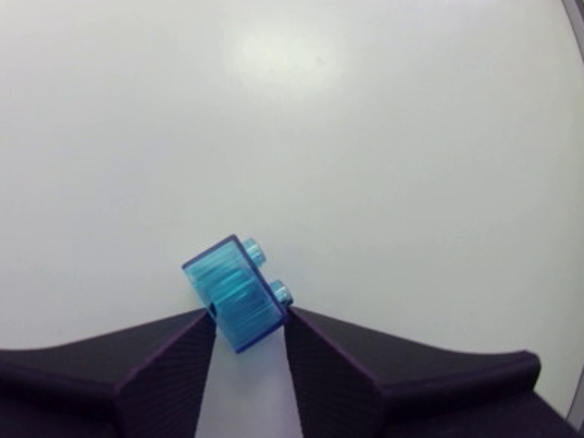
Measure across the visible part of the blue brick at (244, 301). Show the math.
Actual size ≈ 3.2 cm
Endpoints: (213, 247), (264, 335)
Apparent size = sqrt((264 - 213)^2 + (335 - 247)^2) = 102 px
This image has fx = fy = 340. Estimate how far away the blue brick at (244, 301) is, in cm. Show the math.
Distance = focal length * actual size / apparent size = 340 * 3.2 / 102 = 10.7 cm
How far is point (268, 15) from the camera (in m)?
0.146
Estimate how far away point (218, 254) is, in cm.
10.7
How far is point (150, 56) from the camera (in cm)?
14.9
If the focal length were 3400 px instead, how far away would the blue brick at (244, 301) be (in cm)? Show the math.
Distance = focal length * actual size / apparent size = 3400 * 3.2 / 102 = 106.7 cm
